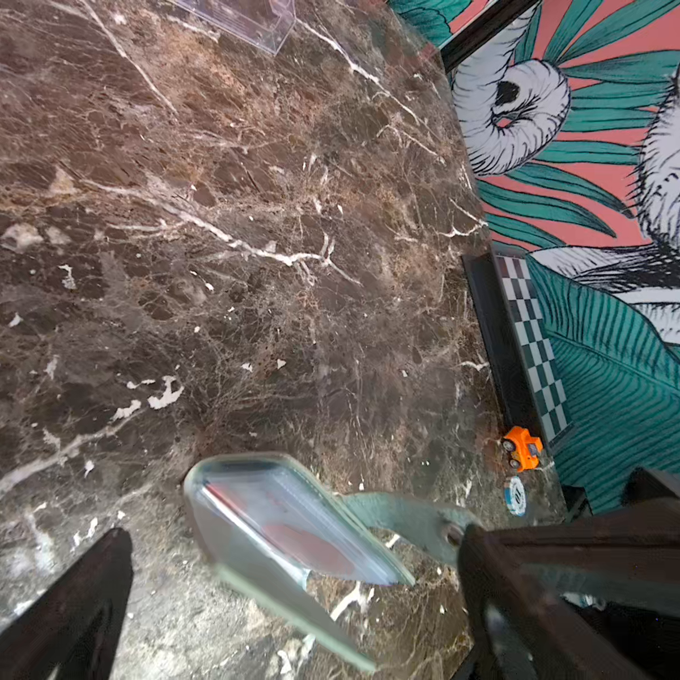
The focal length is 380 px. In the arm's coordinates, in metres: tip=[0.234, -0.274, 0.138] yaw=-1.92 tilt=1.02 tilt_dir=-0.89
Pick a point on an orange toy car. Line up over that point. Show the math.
Orange toy car: at (523, 447)
Spot straight below the gripper: (118, 516)
Gap right in the picture ≈ 0.437 m
Gap up in the picture ≈ 0.046 m
Picture right, in the arm's axes = (cos(yaw), sin(yaw)) = (cos(-1.92), sin(-1.92)) = (-0.342, -0.940)
Picture up, in the arm's axes = (-sin(yaw), cos(yaw)) = (0.940, -0.342)
Move = gap right * picture right + gap up * picture up = 0.437 * (-0.342, -0.940) + 0.046 * (0.940, -0.342) = (-0.106, -0.427) m
Goal = tip + move = (0.234, -0.274) + (-0.106, -0.427) = (0.128, -0.701) m
Length of the move = sqrt((-0.106)^2 + (-0.427)^2) = 0.440 m
Lined up before the move (within 0.02 m)? 0.440 >= 0.02, so no
